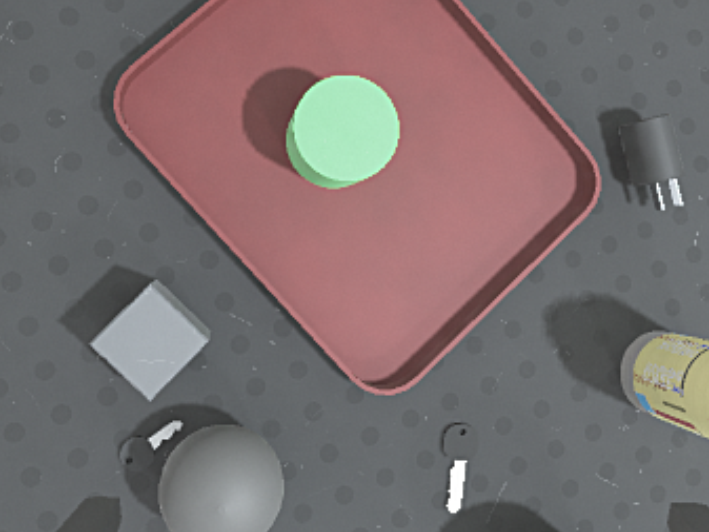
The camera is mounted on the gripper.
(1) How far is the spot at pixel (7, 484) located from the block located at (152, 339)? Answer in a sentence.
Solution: A string stretched from the spot at pixel (7, 484) to the block located at (152, 339) would measure 5.0 inches.
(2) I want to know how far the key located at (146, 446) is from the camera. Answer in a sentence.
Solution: The estimated depth of the key located at (146, 446) from the camera is 16.9 inches.
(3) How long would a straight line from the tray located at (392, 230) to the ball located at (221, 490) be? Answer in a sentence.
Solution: From the tray located at (392, 230) to the ball located at (221, 490) it is 7.0 inches.
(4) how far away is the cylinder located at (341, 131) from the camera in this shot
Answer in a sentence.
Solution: From the lens, the cylinder located at (341, 131) is about 15.4 inches away.
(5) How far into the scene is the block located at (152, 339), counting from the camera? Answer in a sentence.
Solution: The block located at (152, 339) lies at roughly 15.3 inches from the camera.
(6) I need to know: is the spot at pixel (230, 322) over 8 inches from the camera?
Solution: Yes.
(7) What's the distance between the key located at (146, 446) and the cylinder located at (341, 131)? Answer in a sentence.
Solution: As the crow flies, the key located at (146, 446) to the cylinder located at (341, 131) is 8.4 inches.
